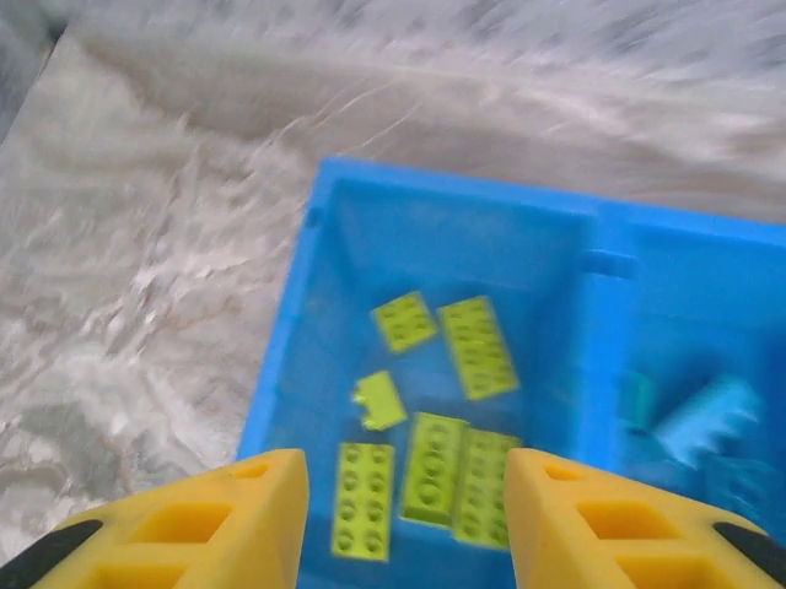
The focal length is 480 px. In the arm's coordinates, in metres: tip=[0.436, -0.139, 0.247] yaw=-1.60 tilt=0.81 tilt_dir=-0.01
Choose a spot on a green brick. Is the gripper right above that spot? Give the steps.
Green brick: at (435, 444)
Where the gripper would land: (412, 478)
Error right in the picture ≈ 0.013 m
Error up in the picture ≈ 0.019 m
Picture right, in the arm's axes = (cos(yaw), sin(yaw)) = (cos(-1.60), sin(-1.60)) = (-0.029, -1.000)
Picture up, in the arm's axes = (-sin(yaw), cos(yaw)) = (1.000, -0.029)
Move = error right × picture right + error up × picture up = 0.013 × (-0.029, -1.000) + 0.019 × (1.000, -0.029) = (0.019, -0.014) m
New position = tip + move = (0.436, -0.139) + (0.019, -0.014) = (0.455, -0.153) m
Length of the move = √(0.019² + (-0.014)²) = 0.024 m
Lined up (within 0.02 m)? 0.024 ≥ 0.02, so no
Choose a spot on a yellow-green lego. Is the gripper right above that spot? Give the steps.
Yellow-green lego: at (364, 496)
Where the gripper would land: (412, 478)
Error right in the picture ≈ -0.029 m
Error up in the picture ≈ -0.010 m
Picture right, in the arm's axes = (cos(yaw), sin(yaw)) = (cos(-1.60), sin(-1.60)) = (-0.029, -1.000)
Picture up, in the arm's axes = (-sin(yaw), cos(yaw)) = (1.000, -0.029)
Move = error right × picture right + error up × picture up = -0.029 × (-0.029, -1.000) + (-0.010) × (1.000, -0.029) = (-0.009, 0.029) m
New position = tip + move = (0.436, -0.139) + (-0.009, 0.029) = (0.427, -0.110) m
Length of the move = √((-0.009)² + 0.029²) = 0.030 m
Lined up (within 0.02 m)? 0.030 ≥ 0.02, so no
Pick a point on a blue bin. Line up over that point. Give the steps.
Blue bin: at (607, 291)
Where the gripper would land: (412, 478)
Error right in the picture ≈ 0.093 m
Error up in the picture ≈ 0.082 m
Picture right, in the arm's axes = (cos(yaw), sin(yaw)) = (cos(-1.60), sin(-1.60)) = (-0.029, -1.000)
Picture up, in the arm's axes = (-sin(yaw), cos(yaw)) = (1.000, -0.029)
Move = error right × picture right + error up × picture up = 0.093 × (-0.029, -1.000) + 0.082 × (1.000, -0.029) = (0.079, -0.095) m
New position = tip + move = (0.436, -0.139) + (0.079, -0.095) = (0.515, -0.234) m
Length of the move = √(0.079² + (-0.095)²) = 0.124 m
Already lined up (within 0.02 m)? 0.124 ≥ 0.02, so no
